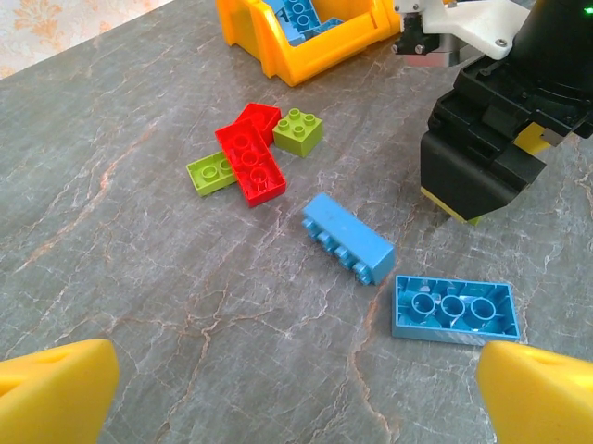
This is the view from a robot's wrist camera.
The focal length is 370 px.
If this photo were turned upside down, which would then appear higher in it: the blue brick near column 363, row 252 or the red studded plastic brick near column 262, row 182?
the blue brick
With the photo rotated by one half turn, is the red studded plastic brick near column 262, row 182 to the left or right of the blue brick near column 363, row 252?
right
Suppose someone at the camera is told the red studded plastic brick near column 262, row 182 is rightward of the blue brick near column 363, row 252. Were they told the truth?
no
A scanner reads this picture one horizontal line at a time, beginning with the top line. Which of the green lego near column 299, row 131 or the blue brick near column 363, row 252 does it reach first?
the green lego
